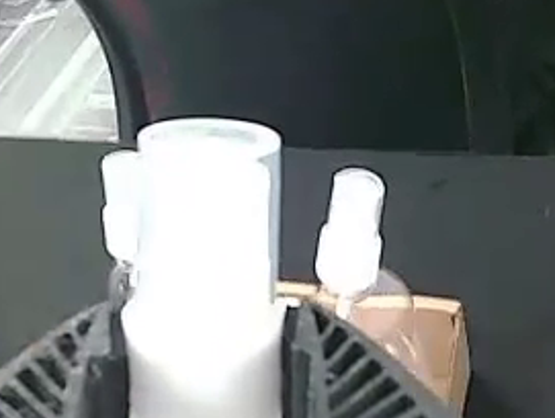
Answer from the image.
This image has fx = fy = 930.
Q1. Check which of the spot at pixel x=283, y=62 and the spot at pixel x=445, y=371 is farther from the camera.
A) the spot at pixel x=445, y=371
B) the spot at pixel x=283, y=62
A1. B) the spot at pixel x=283, y=62

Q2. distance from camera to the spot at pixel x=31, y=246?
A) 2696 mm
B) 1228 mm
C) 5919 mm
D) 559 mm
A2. D) 559 mm

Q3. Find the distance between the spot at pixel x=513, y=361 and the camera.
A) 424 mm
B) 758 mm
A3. A) 424 mm

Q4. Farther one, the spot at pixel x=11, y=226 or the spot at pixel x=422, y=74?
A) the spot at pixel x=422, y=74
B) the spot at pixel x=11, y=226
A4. A) the spot at pixel x=422, y=74

